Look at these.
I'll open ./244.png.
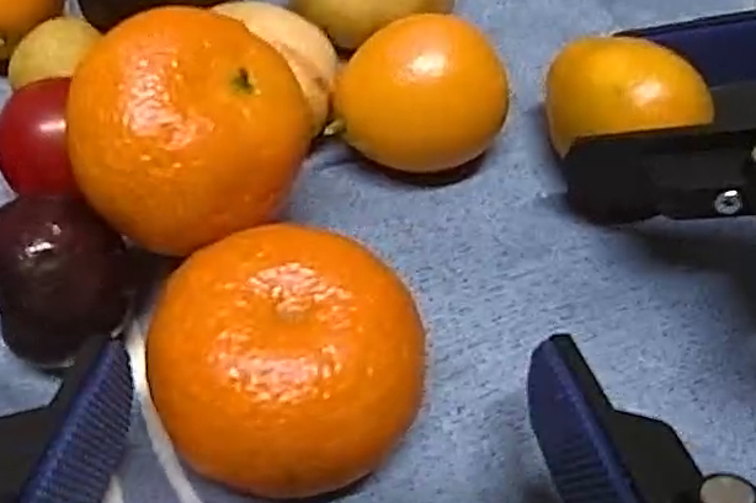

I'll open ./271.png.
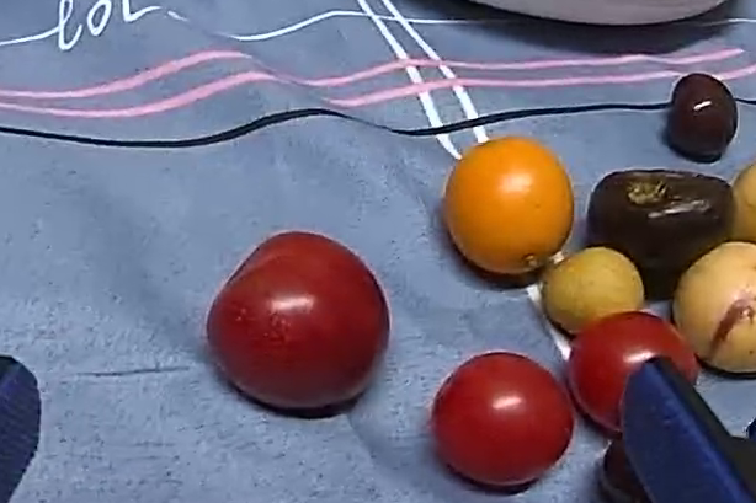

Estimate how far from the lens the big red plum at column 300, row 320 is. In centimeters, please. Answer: 15.9 centimetres
